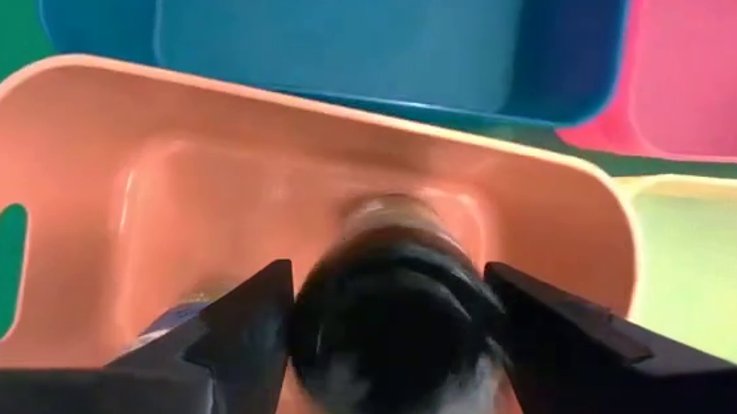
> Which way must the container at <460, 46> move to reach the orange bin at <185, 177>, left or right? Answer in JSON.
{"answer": "left"}
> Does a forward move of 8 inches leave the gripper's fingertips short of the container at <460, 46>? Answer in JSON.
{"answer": false}
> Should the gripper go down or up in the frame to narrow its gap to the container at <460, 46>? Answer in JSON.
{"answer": "up"}
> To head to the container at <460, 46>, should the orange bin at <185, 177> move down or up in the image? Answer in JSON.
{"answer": "up"}
